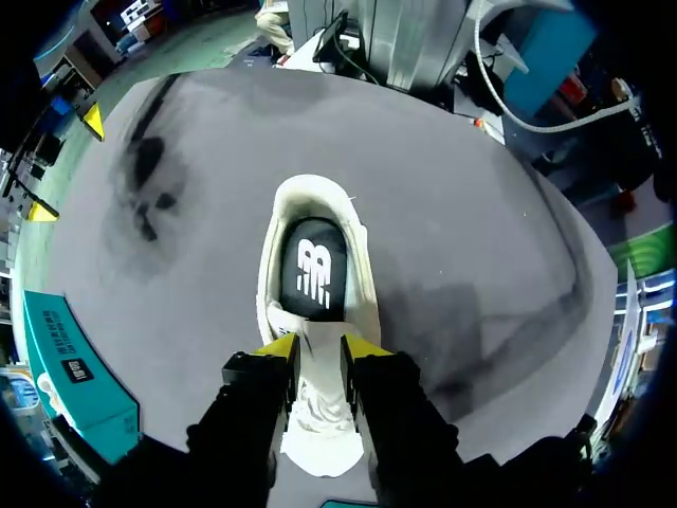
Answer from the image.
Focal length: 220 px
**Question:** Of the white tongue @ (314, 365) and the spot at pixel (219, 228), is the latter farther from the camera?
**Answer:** Yes

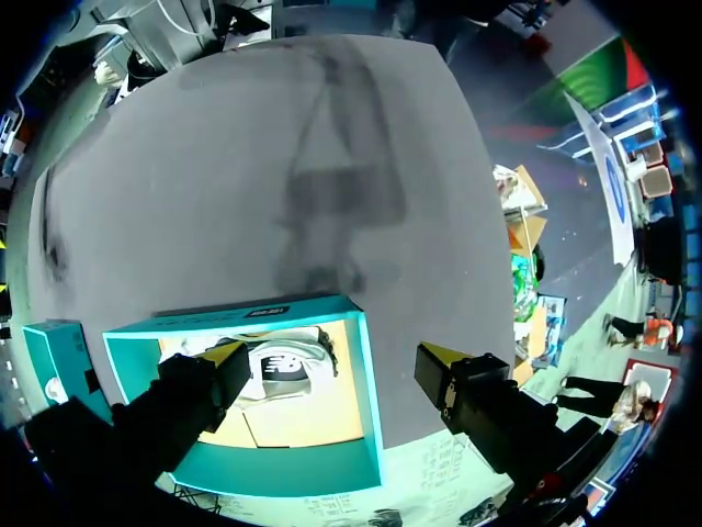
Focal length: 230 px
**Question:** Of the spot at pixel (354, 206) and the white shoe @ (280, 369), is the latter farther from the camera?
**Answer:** No

